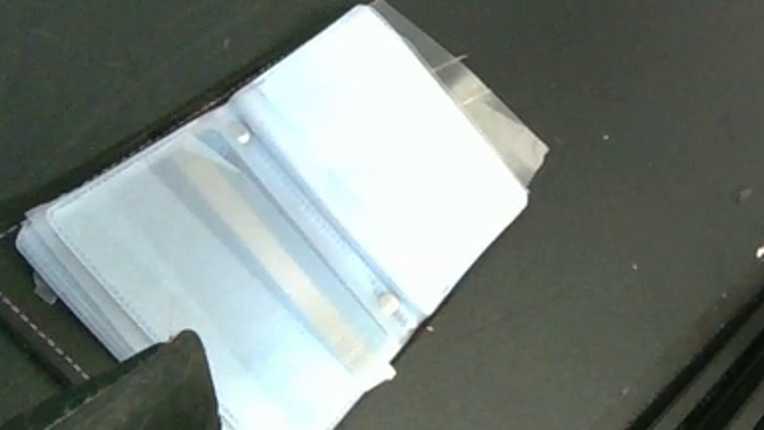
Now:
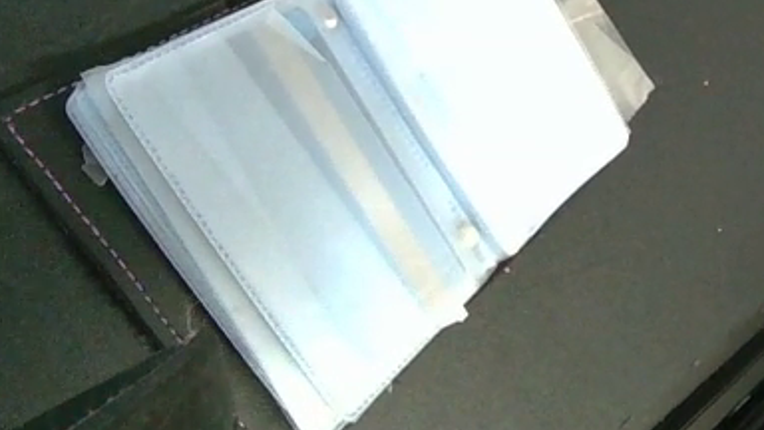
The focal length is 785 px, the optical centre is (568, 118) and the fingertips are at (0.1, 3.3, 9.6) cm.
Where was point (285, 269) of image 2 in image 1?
[221, 354]
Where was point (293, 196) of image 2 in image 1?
[222, 290]
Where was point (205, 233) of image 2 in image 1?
[146, 332]
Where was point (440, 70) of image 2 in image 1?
[345, 164]
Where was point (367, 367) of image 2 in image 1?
[302, 429]
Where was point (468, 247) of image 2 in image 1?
[389, 314]
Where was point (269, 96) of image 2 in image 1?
[192, 209]
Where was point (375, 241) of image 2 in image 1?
[300, 320]
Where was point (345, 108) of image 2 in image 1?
[262, 209]
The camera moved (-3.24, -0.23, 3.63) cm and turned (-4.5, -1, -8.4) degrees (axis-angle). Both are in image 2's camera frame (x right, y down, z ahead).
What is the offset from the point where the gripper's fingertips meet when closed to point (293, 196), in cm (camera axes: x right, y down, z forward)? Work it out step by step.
Match in image 1: (222, 290)
Lens distortion: small
Without the rotation = (222, 290) rotated by (4.5, 1, 8.4) degrees = (226, 175)
Disparity in x = 226 - 293 = -67 px
Pixels from centre = 226 - 568 = -342 px
Depth = (focal length * move right - pixels from centre * move ahead) / disparity = (785 * (-3.24) - (-342) * 3.63) / (-67) = (-2543.4 - (-1241.46)) / (-67) = -1301.94 / (-67) = 19.4 cm
Right of the camera = (x - centre x) * depth / focal length = (293 - 568) * 19.4 / 785 = -6.8 cm
Down from the camera = (y - centre y) * depth / focal length = (196 - 118) * 19.4 / 785 = 1.9 cm
From the fingertips = (right, down, depth) - fingertips = (-6.8, 1.9, 19.4) - (0.1, 3.3, 9.6) = (-6.9, -1.4, 9.8) cm
Is that point where the fingertips would close? no
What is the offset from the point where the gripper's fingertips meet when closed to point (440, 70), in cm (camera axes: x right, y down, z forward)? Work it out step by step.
Match in image 1: (345, 164)
Lens distortion: small
Without the rotation = (345, 164) rotated by (4.5, 1, 8.4) degrees = (360, 71)
Disparity in x = 360 - 440 = -80 px
Pixels from centre = 360 - 568 = -208 px
Depth = (focal length * move right - pixels from centre * move ahead) / disparity = (785 * (-3.24) - (-208) * 3.63) / (-80) = (-2543.4 - (-755.04)) / (-80) = -1788.36 / (-80) = 22.4 cm
Right of the camera = (x - centre x) * depth / focal length = (440 - 568) * 22.4 / 785 = -3.7 cm
Down from the camera = (y - centre y) * depth / focal length = (70 - 118) * 22.4 / 785 = -1.4 cm
From the fingertips = (right, down, depth) - fingertips = (-3.7, -1.4, 22.4) - (0.1, 3.3, 9.6) = (-3.8, -4.7, 12.8) cm
Is that point where the fingertips would close? no
